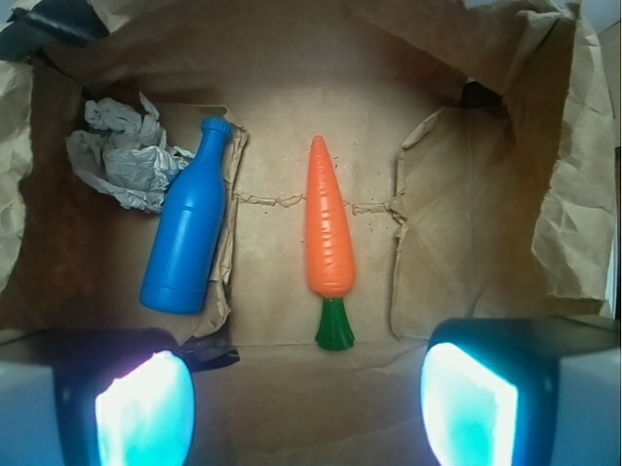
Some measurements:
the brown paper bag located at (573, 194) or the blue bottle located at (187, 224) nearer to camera Going with the brown paper bag.
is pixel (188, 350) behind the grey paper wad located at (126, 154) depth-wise yes
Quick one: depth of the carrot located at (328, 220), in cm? The depth is 19.2 cm.
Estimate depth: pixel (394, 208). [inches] About 8.1 in from the camera.
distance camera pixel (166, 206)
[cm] Estimated at 17.6 cm.
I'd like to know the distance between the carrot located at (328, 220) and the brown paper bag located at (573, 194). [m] It comes to 0.117 m.
